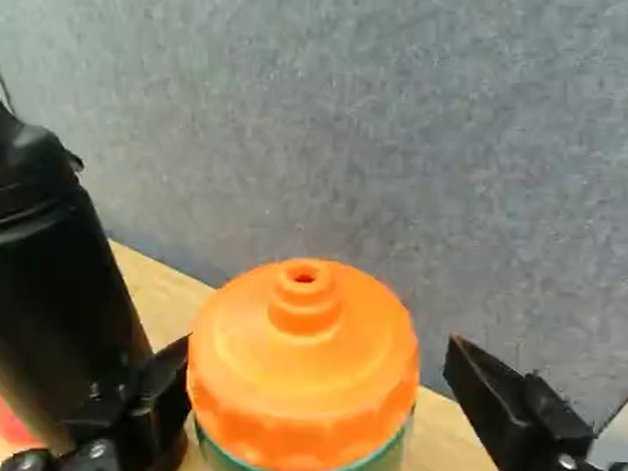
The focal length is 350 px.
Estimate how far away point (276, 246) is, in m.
0.37
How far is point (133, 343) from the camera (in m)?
0.19
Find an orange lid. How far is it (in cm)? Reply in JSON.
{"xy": [304, 369], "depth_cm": 8.8}
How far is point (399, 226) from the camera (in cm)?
28.6
